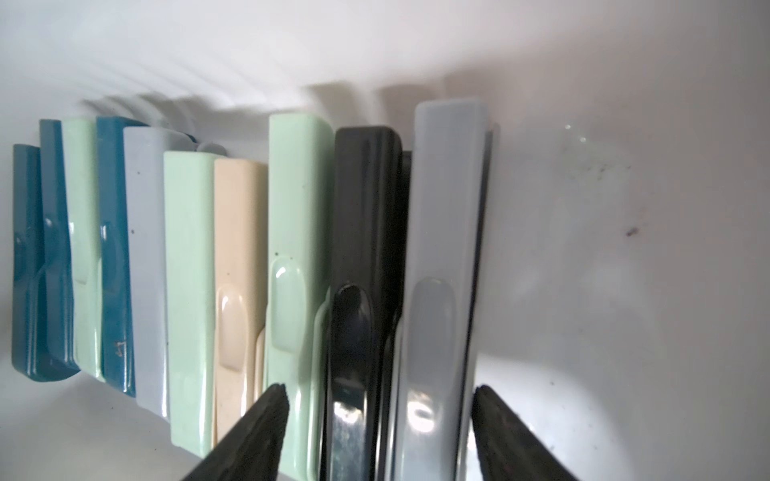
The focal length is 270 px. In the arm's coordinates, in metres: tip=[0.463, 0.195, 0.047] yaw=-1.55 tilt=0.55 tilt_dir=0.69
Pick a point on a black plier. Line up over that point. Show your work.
Black plier: at (362, 208)
Where the gripper would land: (378, 396)
Error right in the image ≈ -0.002 m
Error up in the image ≈ 0.061 m
Image right, in the arm's axes = (cos(yaw), sin(yaw)) = (cos(-1.55), sin(-1.55)) = (0.021, -1.000)
Image up, in the arm's axes = (-sin(yaw), cos(yaw)) = (1.000, 0.021)
Move = error right · image right + error up · image up = -0.002 · (0.021, -1.000) + 0.061 · (1.000, 0.021) = (0.061, 0.003) m
Goal = tip + move = (0.463, 0.195) + (0.061, 0.003) = (0.524, 0.198) m
Length of the move = √(0.061² + 0.003²) = 0.061 m
Lined up before the move (within 0.02 m)? 0.061 ≥ 0.02, so no
